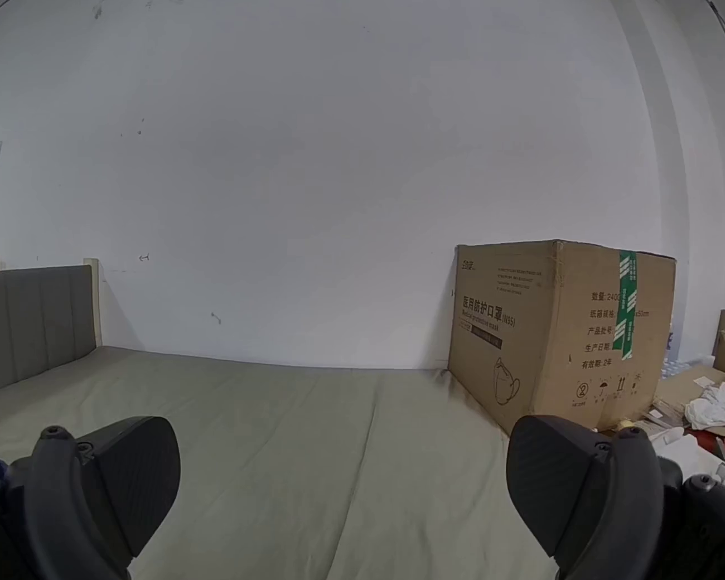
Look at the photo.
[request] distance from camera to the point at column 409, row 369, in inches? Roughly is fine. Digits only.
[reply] 48
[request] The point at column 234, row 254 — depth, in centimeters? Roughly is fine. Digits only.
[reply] 112
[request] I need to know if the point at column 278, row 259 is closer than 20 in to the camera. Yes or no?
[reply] no
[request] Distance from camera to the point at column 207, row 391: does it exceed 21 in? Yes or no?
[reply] yes
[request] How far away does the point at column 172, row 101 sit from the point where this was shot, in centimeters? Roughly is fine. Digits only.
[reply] 102
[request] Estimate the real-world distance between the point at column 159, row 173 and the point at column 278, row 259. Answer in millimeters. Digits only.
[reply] 626
